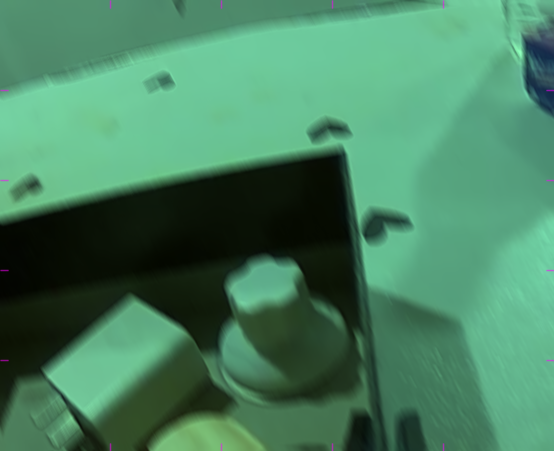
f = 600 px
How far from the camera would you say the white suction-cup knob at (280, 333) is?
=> 214 mm.
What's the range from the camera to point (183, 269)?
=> 257 mm.
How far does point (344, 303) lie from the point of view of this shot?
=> 247 mm.
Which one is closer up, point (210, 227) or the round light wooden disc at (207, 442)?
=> The round light wooden disc at (207, 442).
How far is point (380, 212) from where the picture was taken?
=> 303 mm.
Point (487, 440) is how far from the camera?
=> 183 mm.
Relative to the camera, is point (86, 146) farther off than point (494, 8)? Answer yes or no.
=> No.
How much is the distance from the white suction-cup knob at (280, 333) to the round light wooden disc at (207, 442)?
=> 51 mm.
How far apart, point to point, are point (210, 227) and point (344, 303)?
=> 63 mm.
